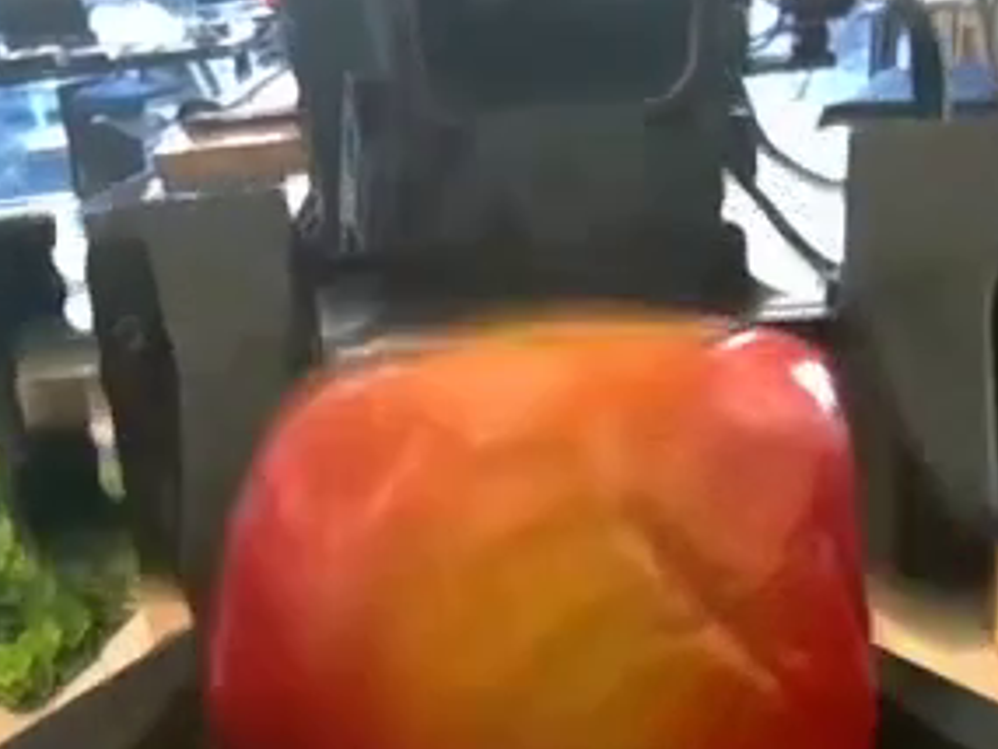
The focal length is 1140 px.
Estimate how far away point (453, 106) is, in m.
0.162
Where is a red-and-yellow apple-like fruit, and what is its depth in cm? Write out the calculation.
Position in the image: (548, 705)
Opposite edges: (207, 694), (865, 628)
Span in the image = √((865 - 207)² + (694 - 628)²) = 661 px
Physical span ≈ 5.2 cm
Distance from the camera = focal length × physical span / span in the image = 1140 × 5.2 / 661 = 9.0 cm
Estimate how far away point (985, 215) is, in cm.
13.4
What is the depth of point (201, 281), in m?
0.148
